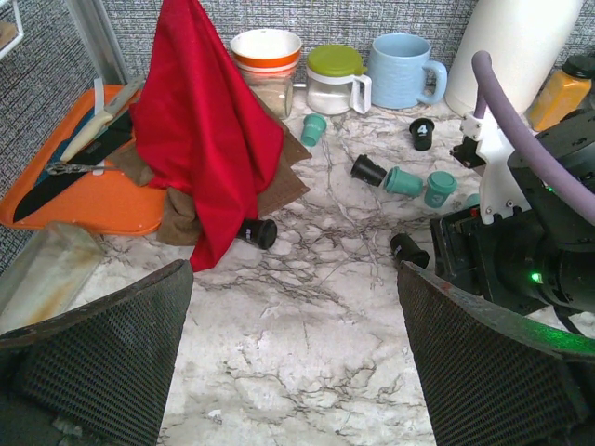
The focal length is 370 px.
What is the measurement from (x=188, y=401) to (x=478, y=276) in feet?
0.912

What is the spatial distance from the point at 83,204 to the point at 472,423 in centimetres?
50.4

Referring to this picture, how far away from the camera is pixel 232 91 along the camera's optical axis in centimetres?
41.3

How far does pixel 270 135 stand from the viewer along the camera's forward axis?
0.460m

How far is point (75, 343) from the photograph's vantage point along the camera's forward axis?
7.2cm

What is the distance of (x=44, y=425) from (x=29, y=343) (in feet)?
0.052

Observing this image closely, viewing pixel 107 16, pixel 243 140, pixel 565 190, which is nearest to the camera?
pixel 565 190

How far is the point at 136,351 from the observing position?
9.8cm

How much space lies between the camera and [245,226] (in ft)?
1.384

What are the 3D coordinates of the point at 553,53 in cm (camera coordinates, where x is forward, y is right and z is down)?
(50.7, 36.1, -24.1)

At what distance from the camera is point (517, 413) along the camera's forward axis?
70 millimetres

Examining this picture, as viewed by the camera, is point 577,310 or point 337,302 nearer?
point 577,310

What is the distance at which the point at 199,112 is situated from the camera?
0.377 m

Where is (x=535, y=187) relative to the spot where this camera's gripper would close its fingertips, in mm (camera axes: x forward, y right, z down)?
(51, 139, -39)

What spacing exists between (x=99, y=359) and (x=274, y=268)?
340mm

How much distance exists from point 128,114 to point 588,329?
66.6 centimetres

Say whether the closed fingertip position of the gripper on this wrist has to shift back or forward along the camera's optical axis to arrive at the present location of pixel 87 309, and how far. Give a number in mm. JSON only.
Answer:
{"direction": "back", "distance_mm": 58}

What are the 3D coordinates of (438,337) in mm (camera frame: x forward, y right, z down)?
(108, 42, 34)

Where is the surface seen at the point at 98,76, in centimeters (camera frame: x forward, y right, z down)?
(64.3, -35.5, -26.4)

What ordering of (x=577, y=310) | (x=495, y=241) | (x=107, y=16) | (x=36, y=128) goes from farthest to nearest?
(x=107, y=16)
(x=36, y=128)
(x=495, y=241)
(x=577, y=310)

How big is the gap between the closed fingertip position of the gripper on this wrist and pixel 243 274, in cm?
27.2

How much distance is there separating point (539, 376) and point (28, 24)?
2.151 feet

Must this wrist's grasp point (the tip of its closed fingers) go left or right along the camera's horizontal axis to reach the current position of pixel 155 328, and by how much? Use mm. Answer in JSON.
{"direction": "left", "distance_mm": 37}

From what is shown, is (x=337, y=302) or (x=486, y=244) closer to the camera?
(x=486, y=244)

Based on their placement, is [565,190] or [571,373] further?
[565,190]

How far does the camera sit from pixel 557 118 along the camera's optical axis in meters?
0.554

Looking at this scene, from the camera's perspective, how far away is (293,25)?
0.627 m
